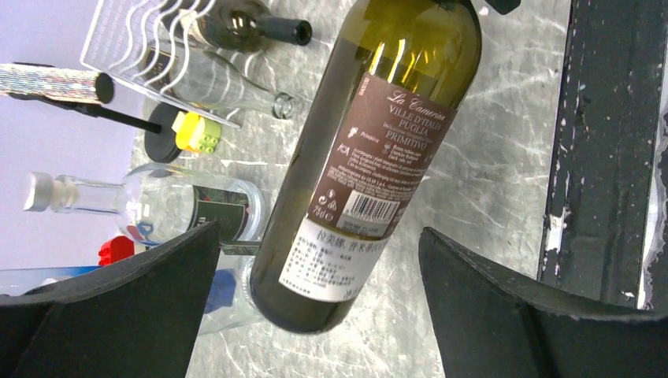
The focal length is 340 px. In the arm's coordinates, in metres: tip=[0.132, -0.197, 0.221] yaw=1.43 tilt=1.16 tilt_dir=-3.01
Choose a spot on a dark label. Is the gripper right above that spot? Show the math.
Dark label: pixel (395, 126)
Going straight down, the gripper lands at: (358, 235)
Offset right in the picture ≈ 0.029 m
Offset up in the picture ≈ 0.051 m
Picture right, in the arm's axes = (cos(yaw), sin(yaw)) = (cos(1.43), sin(1.43)) = (0.140, 0.990)
Picture up, in the arm's axes = (-sin(yaw), cos(yaw)) = (-0.990, 0.140)
Move = offset right · picture right + offset up · picture up = 0.029 · (0.140, 0.990) + 0.051 · (-0.990, 0.140) = (-0.046, 0.036) m
Target = tip + move = (0.132, -0.197) + (-0.046, 0.036) = (0.086, -0.161) m
Length of the move = √((-0.046)² + 0.036²) = 0.058 m
Lined up (within 0.02 m)? 0.058 ≥ 0.02, so no
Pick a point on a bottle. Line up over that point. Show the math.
Bottle: pixel (404, 59)
Going straight down, the gripper lands at: (358, 235)
Offset right in the picture ≈ 0.038 m
Offset up in the picture ≈ 0.077 m
Picture right, in the arm's axes = (cos(yaw), sin(yaw)) = (cos(1.43), sin(1.43)) = (0.140, 0.990)
Picture up, in the arm's axes = (-sin(yaw), cos(yaw)) = (-0.990, 0.140)
Move = offset right · picture right + offset up · picture up = 0.038 · (0.140, 0.990) + 0.077 · (-0.990, 0.140) = (-0.071, 0.048) m
Target = tip + move = (0.132, -0.197) + (-0.071, 0.048) = (0.061, -0.149) m
Length of the move = √((-0.071)² + 0.048²) = 0.086 m
Lined up before the move (within 0.02 m)? 0.086 ≥ 0.02, so no
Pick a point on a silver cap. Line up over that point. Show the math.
Silver cap: pixel (38, 201)
Going straight down, the gripper lands at: (358, 235)
Offset right in the picture ≈ -0.263 m
Offset up in the picture ≈ 0.031 m
Picture right, in the arm's axes = (cos(yaw), sin(yaw)) = (cos(1.43), sin(1.43)) = (0.140, 0.990)
Picture up, in the arm's axes = (-sin(yaw), cos(yaw)) = (-0.990, 0.140)
Move = offset right · picture right + offset up · picture up = -0.263 · (0.140, 0.990) + 0.031 · (-0.990, 0.140) = (-0.068, -0.256) m
Target = tip + move = (0.132, -0.197) + (-0.068, -0.256) = (0.064, -0.453) m
Length of the move = √((-0.068)² + (-0.256)²) = 0.265 m
Lined up before the move (within 0.02 m)? 0.265 ≥ 0.02, so no
